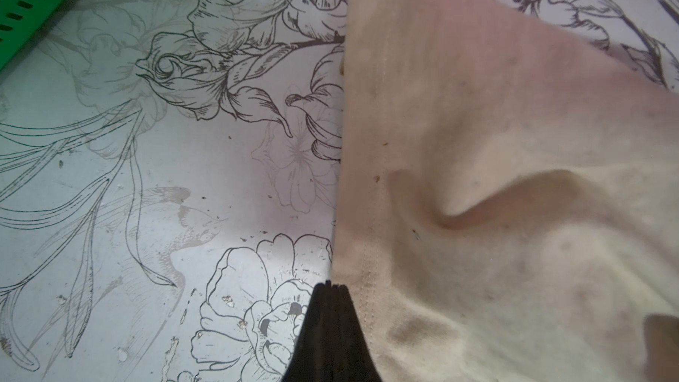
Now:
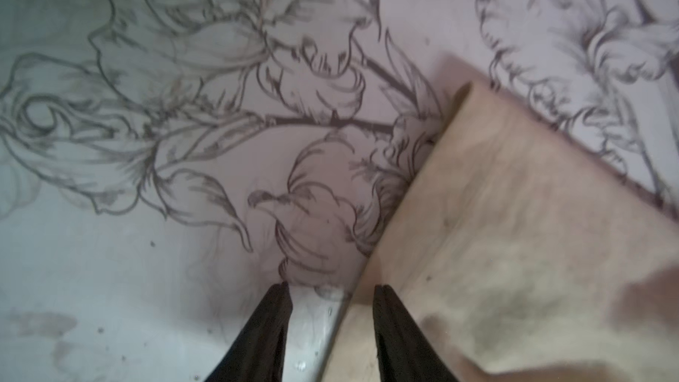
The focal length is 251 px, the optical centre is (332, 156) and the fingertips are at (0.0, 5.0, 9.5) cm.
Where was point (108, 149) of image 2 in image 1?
[201, 80]
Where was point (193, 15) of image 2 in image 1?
out of view
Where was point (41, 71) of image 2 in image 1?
[165, 41]
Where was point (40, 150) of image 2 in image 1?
[166, 86]
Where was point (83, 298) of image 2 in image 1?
[193, 176]
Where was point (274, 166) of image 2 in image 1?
[300, 76]
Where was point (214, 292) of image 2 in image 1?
[270, 168]
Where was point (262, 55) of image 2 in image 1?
[284, 5]
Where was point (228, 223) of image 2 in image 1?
[274, 118]
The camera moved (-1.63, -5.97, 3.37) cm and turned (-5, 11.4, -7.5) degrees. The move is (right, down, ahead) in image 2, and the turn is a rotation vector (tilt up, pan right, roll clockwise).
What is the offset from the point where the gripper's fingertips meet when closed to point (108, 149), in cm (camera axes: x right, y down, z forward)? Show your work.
Same point in image 1: (201, 80)
Lens distortion: small
Corrected for the turn = (201, 80) rotated by (5, -11.4, 7.5) degrees = (138, 20)
Parallax in y = 20 − 149 = -129 px
Pixels from centre = 20 − 156 = -136 px
Depth = (focal length × move down − pixels from centre × move ahead) ÷ parallax = (251 × (-5.97) − (-136) × 3.37) ÷ (-129) = (-1498.47 − (-458.32)) ÷ (-129) = -1040.15 ÷ (-129) = 8.1 cm
Right of the camera = (x − centre x) × depth ÷ focal length = (108 − 332) × 8.1 ÷ 251 = -7.2 cm
Down from the camera = (y − centre y) × depth ÷ focal length = (149 − 156) × 8.1 ÷ 251 = -0.2 cm
From the fingertips = (right, down, depth) − fingertips = (-7.2, -0.2, 8.1) − (0.0, 5.0, 9.5) = (-7.2, -5.2, -1.4) cm
Is that point where the fingertips would close? no
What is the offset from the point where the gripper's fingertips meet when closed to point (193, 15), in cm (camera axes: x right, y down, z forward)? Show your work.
Same point in image 1: out of view, so can't triangulate
Depth by eye ≈ 8.5 cm
Right of the camera ≈ -4.7 cm
Down from the camera ≈ -4.5 cm
From the fingertips = (right, down, depth) − fingertips = (-4.7, -4.5, 8.5) − (0.0, 5.0, 9.5) = (-4.7, -9.5, -1.0) cm
Is that point where the fingertips would close? no
